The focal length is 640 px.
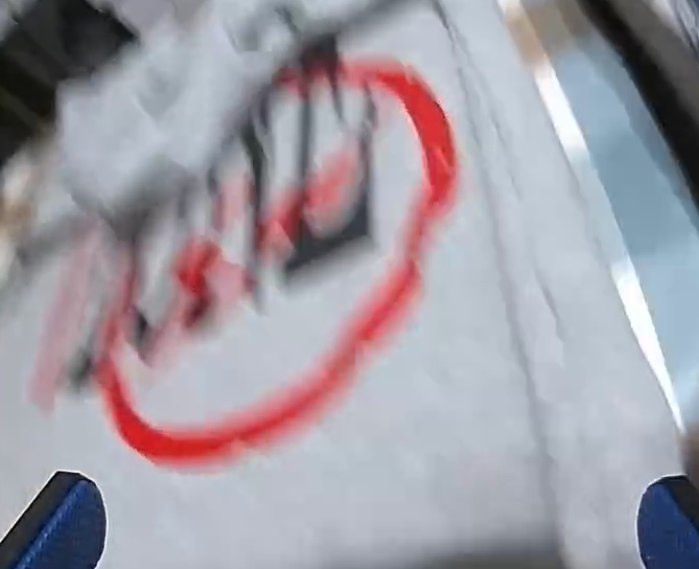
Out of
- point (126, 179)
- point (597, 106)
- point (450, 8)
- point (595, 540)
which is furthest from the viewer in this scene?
point (126, 179)

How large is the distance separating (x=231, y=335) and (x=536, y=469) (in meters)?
0.172

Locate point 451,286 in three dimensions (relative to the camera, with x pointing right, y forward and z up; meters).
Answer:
(0.038, 0.239, -0.001)

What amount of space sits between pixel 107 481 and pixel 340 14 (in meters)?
0.302

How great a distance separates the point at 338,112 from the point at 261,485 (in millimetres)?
203

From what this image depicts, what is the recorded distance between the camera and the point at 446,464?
204 mm

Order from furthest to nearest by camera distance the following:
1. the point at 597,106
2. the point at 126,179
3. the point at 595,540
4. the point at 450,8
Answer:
the point at 126,179
the point at 450,8
the point at 597,106
the point at 595,540

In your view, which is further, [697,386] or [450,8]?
[450,8]

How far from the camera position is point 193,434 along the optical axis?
29.0 cm

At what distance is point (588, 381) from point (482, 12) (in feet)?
0.630

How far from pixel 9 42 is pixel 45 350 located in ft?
5.918

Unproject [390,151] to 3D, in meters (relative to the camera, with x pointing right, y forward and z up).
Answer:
(0.019, 0.300, 0.063)

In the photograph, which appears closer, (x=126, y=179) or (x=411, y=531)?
(x=411, y=531)

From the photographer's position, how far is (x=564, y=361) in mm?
198

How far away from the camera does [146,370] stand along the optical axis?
1.133ft

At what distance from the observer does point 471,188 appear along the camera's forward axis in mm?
256

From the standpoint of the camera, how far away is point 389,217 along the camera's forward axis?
0.915ft

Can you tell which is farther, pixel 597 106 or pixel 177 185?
pixel 177 185

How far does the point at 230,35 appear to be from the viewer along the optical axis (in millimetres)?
402

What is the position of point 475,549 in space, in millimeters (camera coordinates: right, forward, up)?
(38, 182, -81)

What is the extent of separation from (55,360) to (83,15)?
1.665m

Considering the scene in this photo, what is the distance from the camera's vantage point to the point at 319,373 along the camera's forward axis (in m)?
0.259

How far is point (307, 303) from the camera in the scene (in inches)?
11.20
